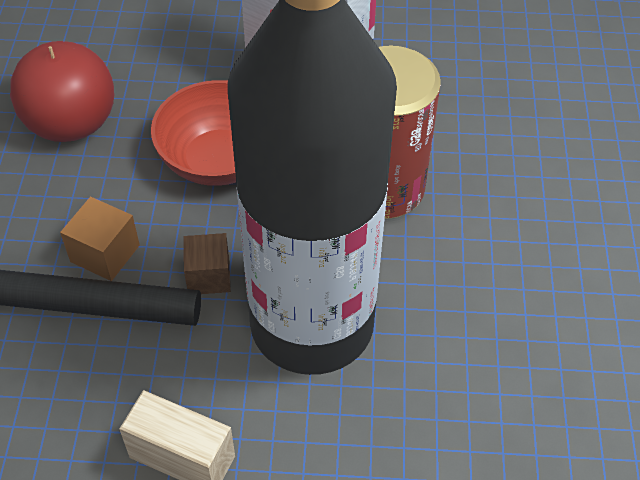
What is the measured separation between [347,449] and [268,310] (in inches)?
4.16

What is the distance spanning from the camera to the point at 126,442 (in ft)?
2.036

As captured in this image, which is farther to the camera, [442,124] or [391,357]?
[442,124]

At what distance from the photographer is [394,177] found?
0.714 metres

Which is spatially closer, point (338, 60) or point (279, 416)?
point (338, 60)

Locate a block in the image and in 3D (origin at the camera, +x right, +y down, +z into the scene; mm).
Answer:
(177, 440), at (-86, 121, 601)

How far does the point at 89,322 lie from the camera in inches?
27.66

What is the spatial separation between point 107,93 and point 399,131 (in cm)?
24.3

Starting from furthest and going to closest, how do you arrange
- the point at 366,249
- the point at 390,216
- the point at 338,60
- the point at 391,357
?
the point at 390,216 > the point at 391,357 > the point at 366,249 > the point at 338,60

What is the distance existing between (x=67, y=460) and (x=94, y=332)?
96 mm

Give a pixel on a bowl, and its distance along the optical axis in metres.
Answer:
[196,133], 0.801 metres

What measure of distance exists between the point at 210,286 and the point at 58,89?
19.1 centimetres

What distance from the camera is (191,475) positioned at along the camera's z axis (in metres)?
0.616

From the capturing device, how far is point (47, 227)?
29.59 inches

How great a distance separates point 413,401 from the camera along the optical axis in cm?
66.8

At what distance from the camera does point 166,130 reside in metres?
0.783

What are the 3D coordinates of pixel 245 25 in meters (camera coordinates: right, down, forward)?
(-0.057, -0.163, 0.757)

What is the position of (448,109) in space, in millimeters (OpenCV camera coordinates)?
(107, -108, 826)

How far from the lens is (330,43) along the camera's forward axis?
1.543 ft
